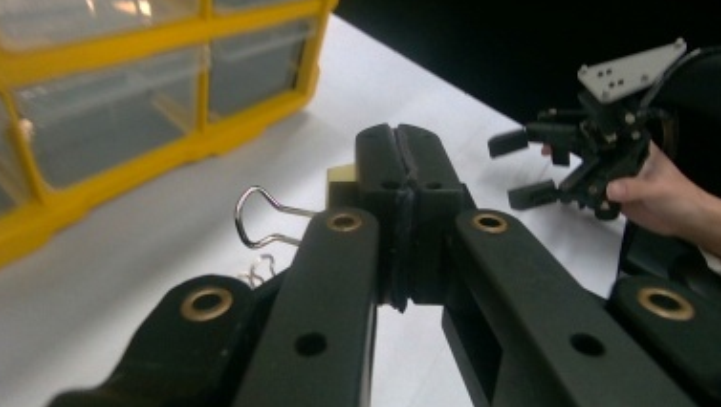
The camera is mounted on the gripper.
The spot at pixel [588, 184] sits thirty-six centimetres from the camera.
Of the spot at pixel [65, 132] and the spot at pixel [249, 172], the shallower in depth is the spot at pixel [65, 132].
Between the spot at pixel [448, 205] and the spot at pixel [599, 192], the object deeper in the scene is the spot at pixel [599, 192].
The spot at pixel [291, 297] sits six centimetres from the camera.
